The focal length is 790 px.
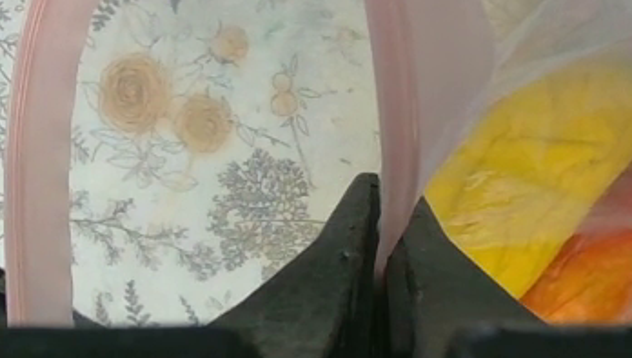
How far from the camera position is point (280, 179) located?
0.366 metres

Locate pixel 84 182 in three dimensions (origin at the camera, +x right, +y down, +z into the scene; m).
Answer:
(-0.114, 0.001, 0.405)

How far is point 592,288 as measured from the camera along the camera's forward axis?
267mm

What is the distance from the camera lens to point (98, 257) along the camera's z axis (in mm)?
405

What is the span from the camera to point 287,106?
361 mm

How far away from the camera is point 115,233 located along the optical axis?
0.401m

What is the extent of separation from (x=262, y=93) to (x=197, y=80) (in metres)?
0.034

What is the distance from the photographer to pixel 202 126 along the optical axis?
0.378 metres

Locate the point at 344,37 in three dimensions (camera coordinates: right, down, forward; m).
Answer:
(0.013, -0.063, 0.348)

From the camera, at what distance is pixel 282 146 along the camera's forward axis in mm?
364

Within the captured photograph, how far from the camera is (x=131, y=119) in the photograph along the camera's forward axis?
39.2 centimetres

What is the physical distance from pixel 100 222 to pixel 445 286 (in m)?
0.335

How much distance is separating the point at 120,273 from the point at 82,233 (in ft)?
0.094

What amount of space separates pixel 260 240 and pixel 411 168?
0.258 metres

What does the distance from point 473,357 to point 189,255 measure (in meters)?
0.360

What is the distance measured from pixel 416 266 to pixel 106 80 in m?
0.324

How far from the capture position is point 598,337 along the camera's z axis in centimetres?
3.3

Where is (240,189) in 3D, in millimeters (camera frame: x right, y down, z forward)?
(-34, 4, 374)
